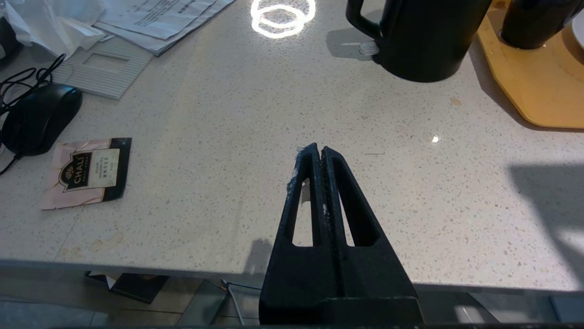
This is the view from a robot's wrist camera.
The camera is separated from the tea sachet at (x=89, y=171) by 35.7 centimeters.
The camera is separated from the spot at (x=250, y=191) by 33.7 centimeters.
The camera is separated from the spot at (x=452, y=168) by 34.6 centimeters.
The camera is separated from the spot at (x=121, y=176) by 35.4 centimeters.
The camera is separated from the spot at (x=165, y=170) by 35.6 centimeters.
The camera is separated from the spot at (x=180, y=96) by 42.1 centimeters.
Measured point to point, the tea sachet at (x=89, y=171) and the spot at (x=121, y=176) are 4.3 centimeters apart.
The distance from the camera to the spot at (x=27, y=243) comes out to 31.4 centimeters.
